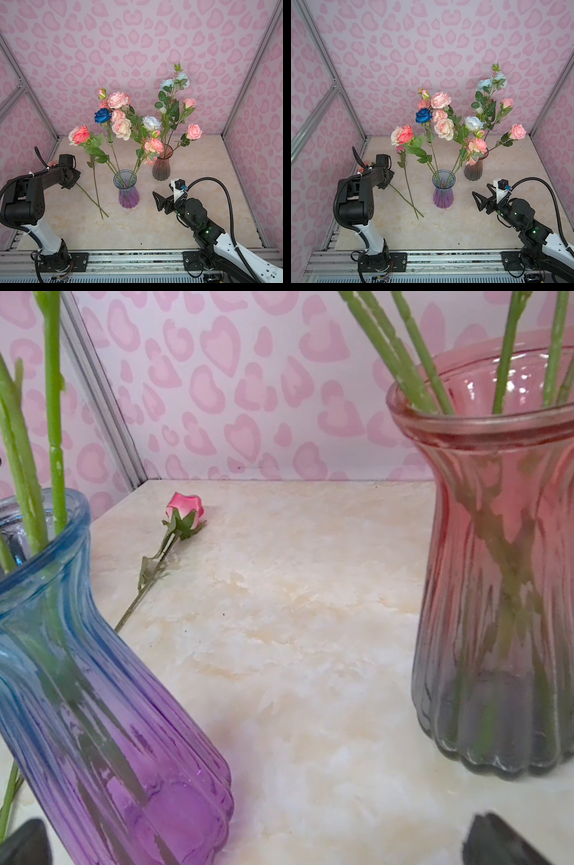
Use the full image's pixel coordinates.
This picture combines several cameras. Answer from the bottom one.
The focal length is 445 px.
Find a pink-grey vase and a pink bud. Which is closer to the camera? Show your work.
Pink-grey vase: at (512, 602), depth: about 21.5 cm
Pink bud: at (184, 506), depth: about 63.7 cm
Depths: 21.5 < 63.7
Closer to the camera: pink-grey vase
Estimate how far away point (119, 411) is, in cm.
85.9
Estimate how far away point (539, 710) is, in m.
0.238
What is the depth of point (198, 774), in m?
0.262
